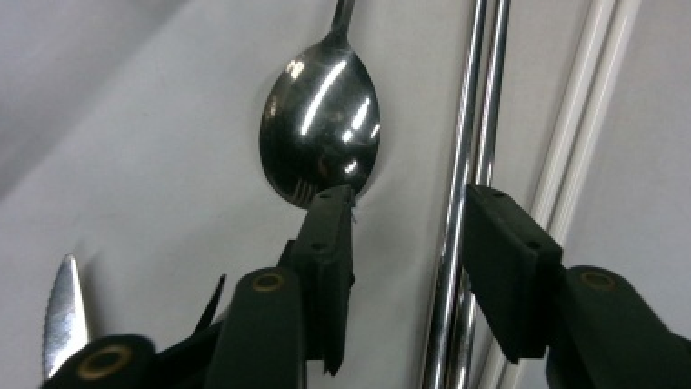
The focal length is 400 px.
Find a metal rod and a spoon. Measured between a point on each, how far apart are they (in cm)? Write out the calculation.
Metal rod: at (439, 324), depth ≈ 12.5 cm
Spoon: at (319, 137), depth ≈ 12.2 cm
Gap across the image ≈ 7.0 cm
Depth gap = 12.5 - 12.2 = 0.3 cm
Distance = √(gap across the image² + depth gap²) = √(7.0² + 0.3²) = 7.0 cm
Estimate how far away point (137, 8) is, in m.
0.132
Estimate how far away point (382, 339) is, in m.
0.124
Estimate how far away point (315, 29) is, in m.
0.135
